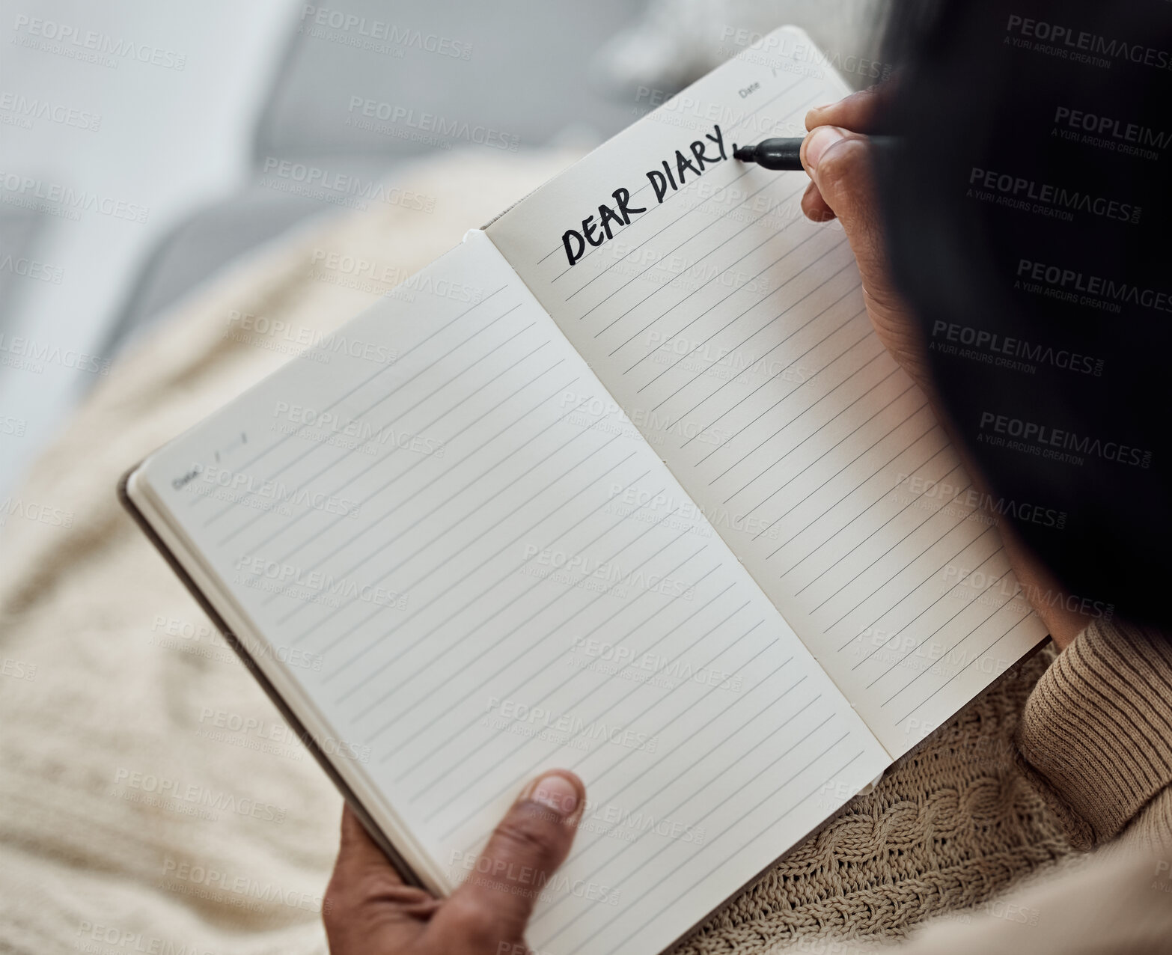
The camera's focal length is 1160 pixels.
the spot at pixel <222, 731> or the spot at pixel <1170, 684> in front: The spot at pixel <1170, 684>.
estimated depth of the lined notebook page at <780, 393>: 14 inches.
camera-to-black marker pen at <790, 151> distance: 14 inches.
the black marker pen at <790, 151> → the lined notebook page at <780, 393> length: 3 inches.
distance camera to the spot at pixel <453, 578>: 13 inches.
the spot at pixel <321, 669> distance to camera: 12 inches.
